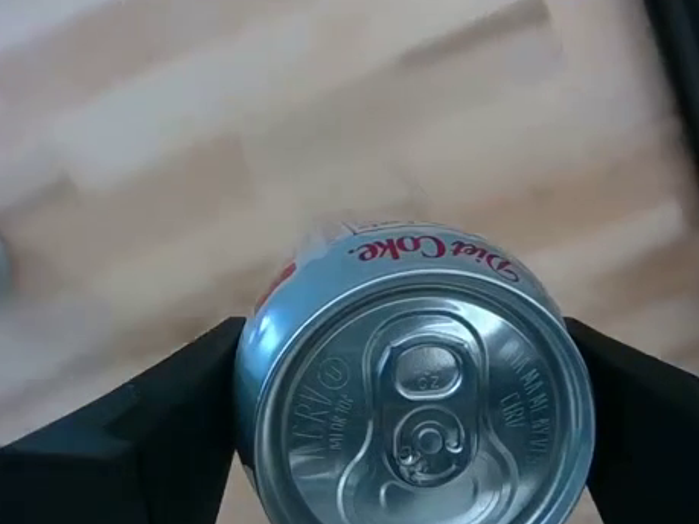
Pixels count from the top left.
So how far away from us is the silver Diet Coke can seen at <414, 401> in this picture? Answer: 8.1 centimetres
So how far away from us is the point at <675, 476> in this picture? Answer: 6.7 centimetres
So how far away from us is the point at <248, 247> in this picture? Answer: 29.6 centimetres
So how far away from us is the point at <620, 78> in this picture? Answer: 27.4 centimetres
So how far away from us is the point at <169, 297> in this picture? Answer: 30.3 centimetres
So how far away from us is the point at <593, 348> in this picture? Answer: 8.7 centimetres
